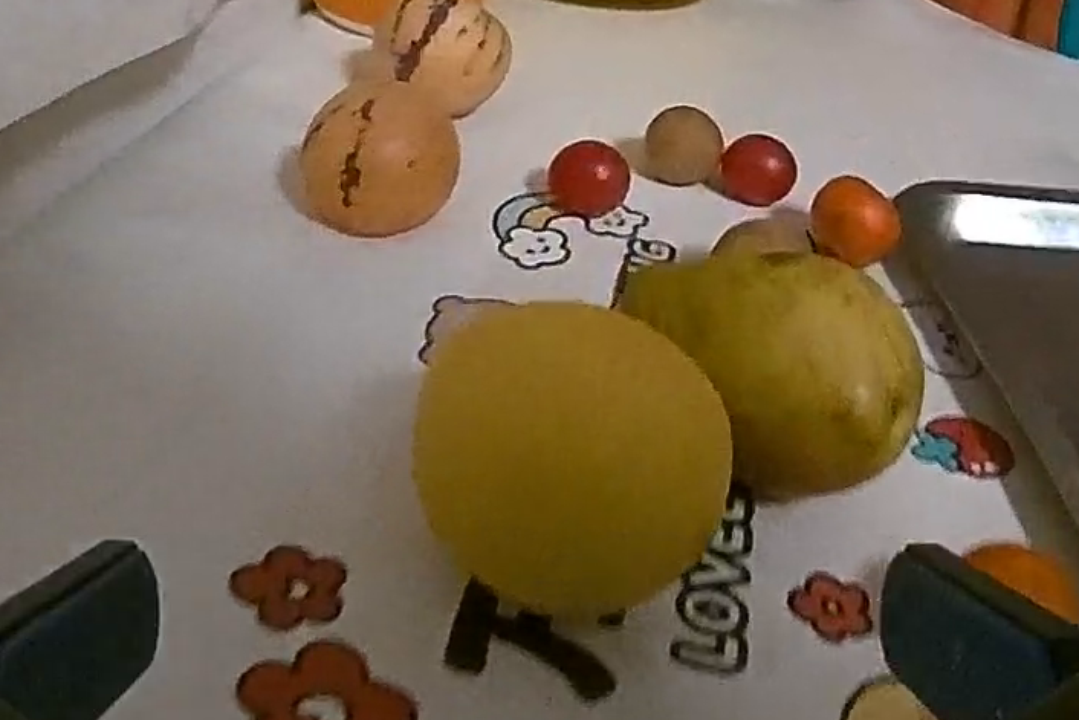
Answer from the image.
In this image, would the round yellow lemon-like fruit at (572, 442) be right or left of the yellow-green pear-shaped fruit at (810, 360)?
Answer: left
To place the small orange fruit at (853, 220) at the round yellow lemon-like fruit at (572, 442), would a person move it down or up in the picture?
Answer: down
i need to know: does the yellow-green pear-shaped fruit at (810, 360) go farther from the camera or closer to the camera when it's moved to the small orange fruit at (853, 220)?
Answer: farther
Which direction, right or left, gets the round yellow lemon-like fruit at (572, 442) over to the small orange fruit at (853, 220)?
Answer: right
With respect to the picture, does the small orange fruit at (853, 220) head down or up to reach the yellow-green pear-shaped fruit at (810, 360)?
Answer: down
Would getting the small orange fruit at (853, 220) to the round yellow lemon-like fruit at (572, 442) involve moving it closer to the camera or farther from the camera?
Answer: closer
